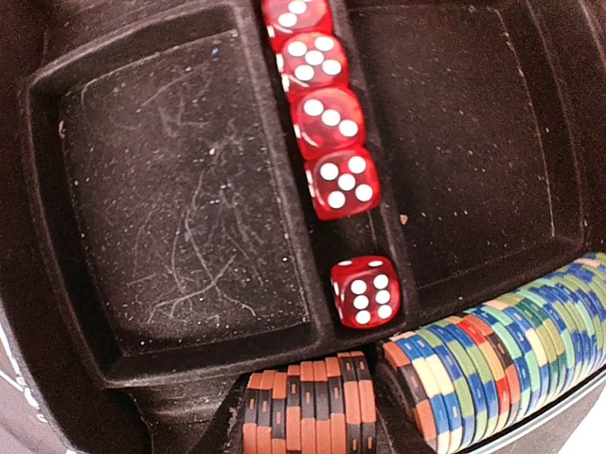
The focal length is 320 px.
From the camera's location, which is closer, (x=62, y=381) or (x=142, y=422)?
(x=62, y=381)

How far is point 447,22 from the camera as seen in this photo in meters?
0.087

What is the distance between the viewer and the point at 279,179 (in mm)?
81

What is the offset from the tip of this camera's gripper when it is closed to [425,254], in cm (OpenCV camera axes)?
(3.6, -4.3, 0.0)

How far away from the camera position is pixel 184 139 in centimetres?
8.6

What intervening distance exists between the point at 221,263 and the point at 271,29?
0.066 metres

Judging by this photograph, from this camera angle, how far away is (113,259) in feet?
0.290

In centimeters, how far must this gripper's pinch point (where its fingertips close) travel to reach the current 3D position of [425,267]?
5.3

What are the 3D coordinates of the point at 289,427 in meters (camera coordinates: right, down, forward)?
(-0.003, 0.046, 0.064)

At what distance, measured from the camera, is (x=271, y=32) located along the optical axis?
0.241ft

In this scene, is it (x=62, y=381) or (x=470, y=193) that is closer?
(x=62, y=381)

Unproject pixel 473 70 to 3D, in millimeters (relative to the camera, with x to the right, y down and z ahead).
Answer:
(57, -52, 89)

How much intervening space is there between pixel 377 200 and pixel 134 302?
7.8cm

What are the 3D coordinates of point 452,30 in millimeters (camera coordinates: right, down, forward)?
(50, -66, 87)

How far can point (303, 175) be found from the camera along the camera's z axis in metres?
0.086

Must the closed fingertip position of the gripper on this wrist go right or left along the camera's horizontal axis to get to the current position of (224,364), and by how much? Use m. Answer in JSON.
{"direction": "left", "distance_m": 0.023}

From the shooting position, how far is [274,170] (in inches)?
3.21

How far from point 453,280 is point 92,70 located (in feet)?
0.430

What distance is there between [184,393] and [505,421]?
0.323 ft

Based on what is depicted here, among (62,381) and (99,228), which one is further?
(99,228)

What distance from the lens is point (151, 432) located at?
0.309ft

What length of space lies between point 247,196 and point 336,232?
2.7 centimetres

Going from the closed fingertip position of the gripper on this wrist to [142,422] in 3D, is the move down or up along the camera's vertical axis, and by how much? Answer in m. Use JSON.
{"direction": "down", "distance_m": 0.020}

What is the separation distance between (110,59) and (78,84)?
17mm

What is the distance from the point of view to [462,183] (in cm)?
9.2
